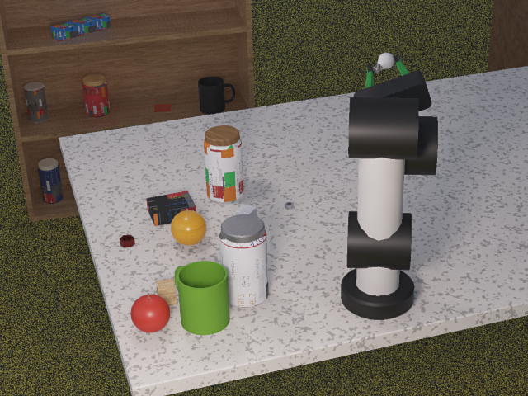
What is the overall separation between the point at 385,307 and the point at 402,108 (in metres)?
0.36

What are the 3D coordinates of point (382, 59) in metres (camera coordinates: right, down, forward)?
(0.219, -0.255, 1.830)

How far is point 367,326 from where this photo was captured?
1677 millimetres

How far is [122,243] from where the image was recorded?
191.3 centimetres

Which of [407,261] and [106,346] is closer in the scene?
[407,261]

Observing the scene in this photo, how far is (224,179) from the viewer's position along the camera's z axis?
202.2 cm

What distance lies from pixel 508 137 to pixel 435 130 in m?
0.77

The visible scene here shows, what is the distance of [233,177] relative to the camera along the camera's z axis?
2025 millimetres

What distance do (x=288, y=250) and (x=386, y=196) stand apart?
35.7 centimetres

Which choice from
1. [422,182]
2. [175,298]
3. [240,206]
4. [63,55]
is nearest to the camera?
[175,298]

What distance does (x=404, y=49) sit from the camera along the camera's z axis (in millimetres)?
4614

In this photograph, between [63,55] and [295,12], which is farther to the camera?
[295,12]

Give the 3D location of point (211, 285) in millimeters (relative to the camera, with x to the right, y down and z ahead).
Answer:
(-91, 151, 1714)

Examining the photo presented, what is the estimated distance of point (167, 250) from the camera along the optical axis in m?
1.90

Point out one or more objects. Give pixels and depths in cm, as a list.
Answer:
- box (168, 206): 199.1 cm
- bulb (384, 62): 182.9 cm

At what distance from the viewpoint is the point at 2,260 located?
313.4cm

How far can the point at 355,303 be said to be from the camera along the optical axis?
168.9 centimetres

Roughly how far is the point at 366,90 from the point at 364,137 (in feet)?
0.83
